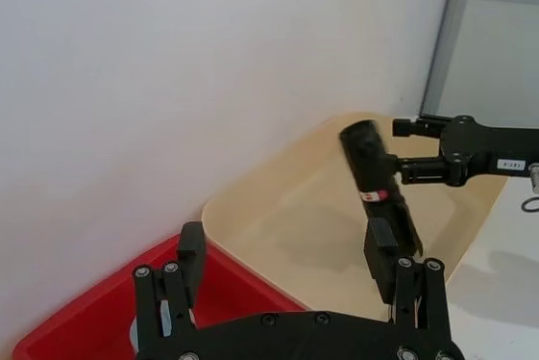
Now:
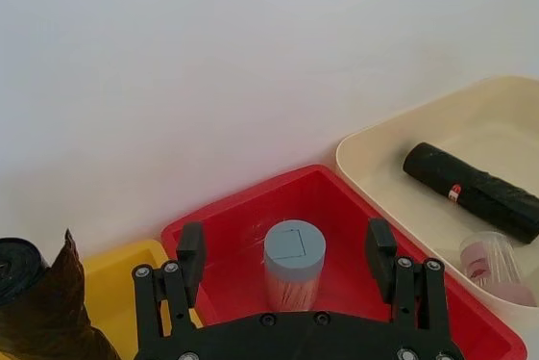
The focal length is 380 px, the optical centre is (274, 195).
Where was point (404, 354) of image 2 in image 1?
on the gripper
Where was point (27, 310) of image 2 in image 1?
out of view
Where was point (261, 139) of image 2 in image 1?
[114, 224]
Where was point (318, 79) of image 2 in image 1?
[162, 154]
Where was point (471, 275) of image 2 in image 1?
hidden
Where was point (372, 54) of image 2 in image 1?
[214, 119]
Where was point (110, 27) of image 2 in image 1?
out of view
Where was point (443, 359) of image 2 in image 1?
on the gripper
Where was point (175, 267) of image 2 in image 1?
on the gripper
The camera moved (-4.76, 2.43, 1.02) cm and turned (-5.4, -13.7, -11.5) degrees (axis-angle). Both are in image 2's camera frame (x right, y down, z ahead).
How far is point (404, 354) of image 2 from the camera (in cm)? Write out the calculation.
Match in image 1: it moves with the camera, so can't triangulate
Estimated depth ≈ 10.8 cm
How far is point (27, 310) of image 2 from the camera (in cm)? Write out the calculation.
Match in image 1: out of view, so can't triangulate
Estimated depth ≈ 18.1 cm
